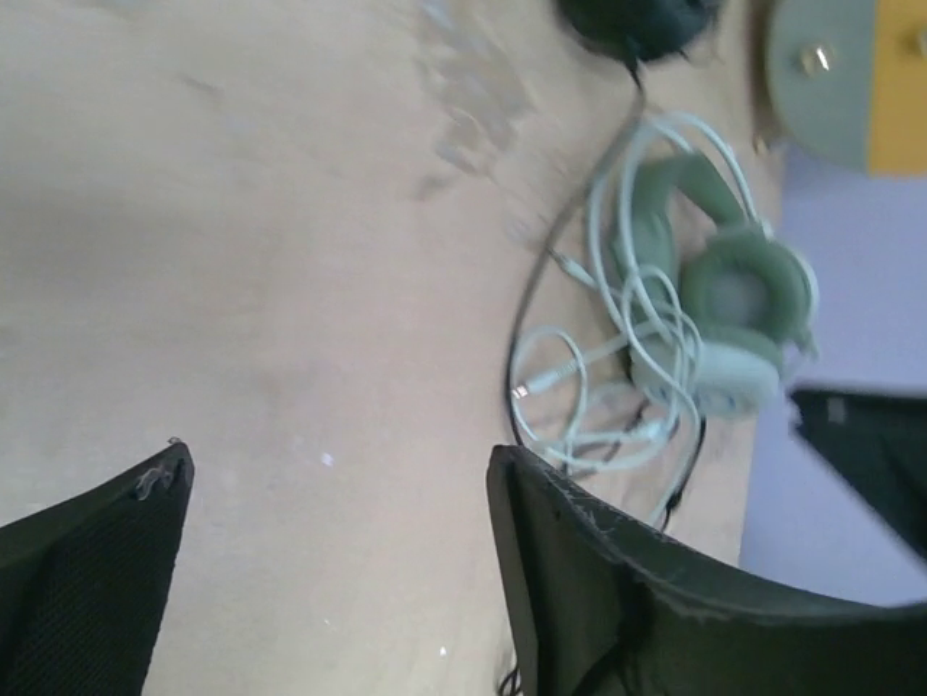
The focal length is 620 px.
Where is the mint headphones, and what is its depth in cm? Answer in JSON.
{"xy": [745, 286], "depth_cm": 50.1}
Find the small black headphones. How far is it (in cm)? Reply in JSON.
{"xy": [639, 32], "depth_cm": 35.8}
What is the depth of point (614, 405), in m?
0.49
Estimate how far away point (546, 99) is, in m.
0.39
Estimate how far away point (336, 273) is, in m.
0.30
